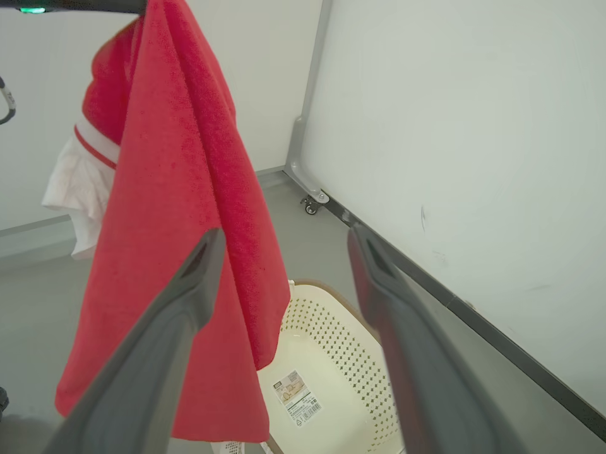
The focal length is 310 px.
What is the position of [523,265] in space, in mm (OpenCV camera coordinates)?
(422, 74, 632)

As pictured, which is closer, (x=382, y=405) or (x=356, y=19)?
(x=382, y=405)

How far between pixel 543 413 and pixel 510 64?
25.74 inches

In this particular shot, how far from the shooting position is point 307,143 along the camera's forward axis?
38.43 inches

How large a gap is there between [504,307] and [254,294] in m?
0.70

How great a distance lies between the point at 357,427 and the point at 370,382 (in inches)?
3.14

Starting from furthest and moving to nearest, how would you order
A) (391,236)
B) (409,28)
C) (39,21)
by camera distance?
(391,236)
(409,28)
(39,21)

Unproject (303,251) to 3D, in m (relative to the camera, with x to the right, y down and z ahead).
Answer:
(0.004, 0.067, 0.842)

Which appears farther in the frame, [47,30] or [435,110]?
[435,110]

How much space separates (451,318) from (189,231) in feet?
2.59

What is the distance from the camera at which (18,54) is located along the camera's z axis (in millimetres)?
448

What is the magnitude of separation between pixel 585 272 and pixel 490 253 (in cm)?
15.0

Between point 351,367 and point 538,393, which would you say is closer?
point 351,367

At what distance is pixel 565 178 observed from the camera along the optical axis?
1.767 ft

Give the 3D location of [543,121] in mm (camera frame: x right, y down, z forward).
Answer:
(393, -173, 534)

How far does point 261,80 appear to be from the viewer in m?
0.76

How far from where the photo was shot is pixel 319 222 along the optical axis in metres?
0.95

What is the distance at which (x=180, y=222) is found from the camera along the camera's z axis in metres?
0.12

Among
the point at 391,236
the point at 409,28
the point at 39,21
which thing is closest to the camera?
the point at 39,21

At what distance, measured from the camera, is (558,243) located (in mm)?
576

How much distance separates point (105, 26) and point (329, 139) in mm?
595

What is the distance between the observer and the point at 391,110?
28.85 inches

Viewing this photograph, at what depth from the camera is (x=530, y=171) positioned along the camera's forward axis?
22.55 inches
